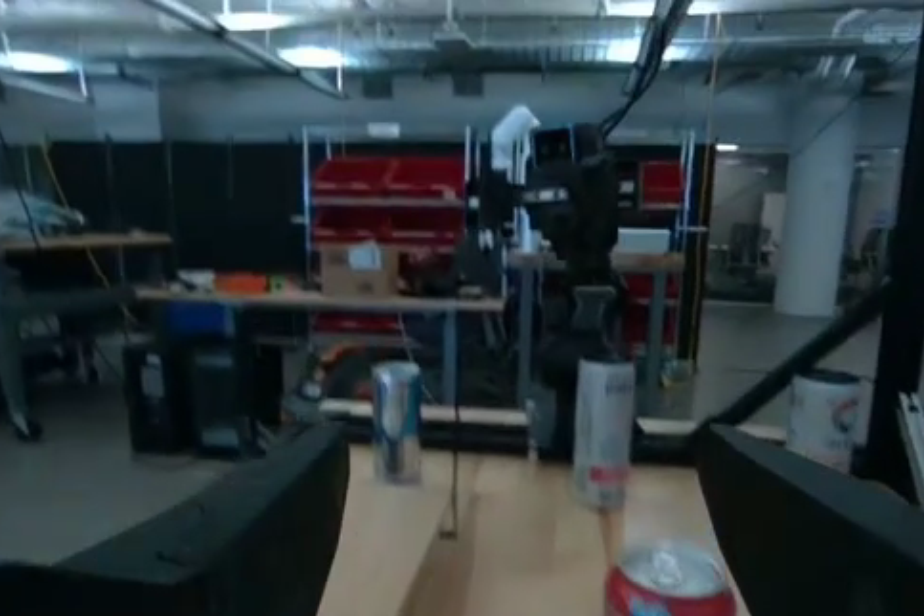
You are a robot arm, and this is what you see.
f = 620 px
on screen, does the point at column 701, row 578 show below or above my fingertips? below
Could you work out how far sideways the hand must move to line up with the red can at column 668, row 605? right 76 millimetres
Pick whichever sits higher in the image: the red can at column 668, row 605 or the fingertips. the fingertips
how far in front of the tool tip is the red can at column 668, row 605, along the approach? 135 millimetres
